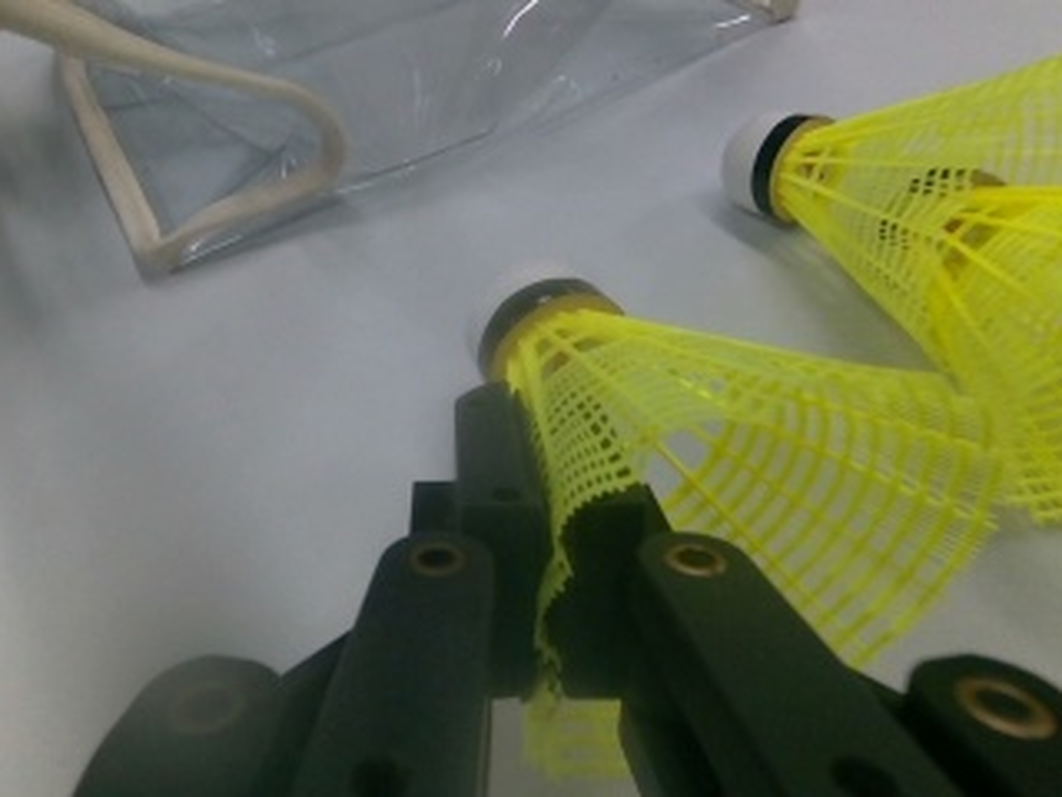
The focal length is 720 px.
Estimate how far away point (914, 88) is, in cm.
22.2
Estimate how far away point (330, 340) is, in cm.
19.2
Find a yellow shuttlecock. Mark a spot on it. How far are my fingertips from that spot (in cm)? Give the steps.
Where the fingertips would meet: pixel (513, 453), depth ≈ 11.2 cm
Yellow shuttlecock: pixel (1007, 267), depth ≈ 12.3 cm
Ahead = object depth - fingertip depth = 12.3 - 11.2 = 1.1 cm
Right of the fingertips ≈ 8.6 cm
Down from the fingertips ≈ -3.1 cm
Distance = √(ahead² + right² + down²) = √(1.1² + 8.6² + (-3.1)²) = 9.2 cm
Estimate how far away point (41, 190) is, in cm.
26.3
